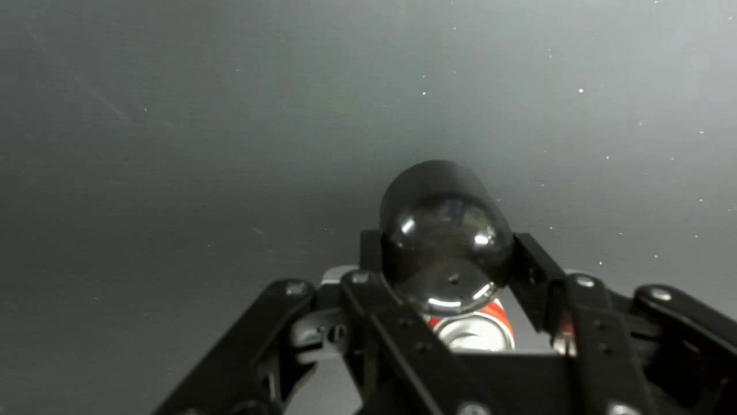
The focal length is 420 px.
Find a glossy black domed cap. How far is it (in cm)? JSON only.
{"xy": [446, 234], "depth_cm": 14.8}
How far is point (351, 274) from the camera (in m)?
0.125
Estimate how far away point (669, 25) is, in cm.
30.9
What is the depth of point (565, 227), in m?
0.368
